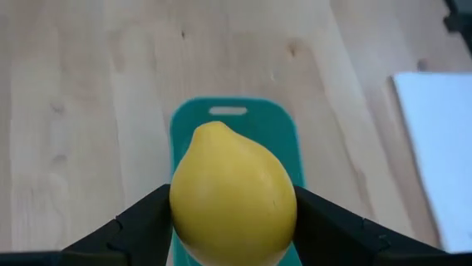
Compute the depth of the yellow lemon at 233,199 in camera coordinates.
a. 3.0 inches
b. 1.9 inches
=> a
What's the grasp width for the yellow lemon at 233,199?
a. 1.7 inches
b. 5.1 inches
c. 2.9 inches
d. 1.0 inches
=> a
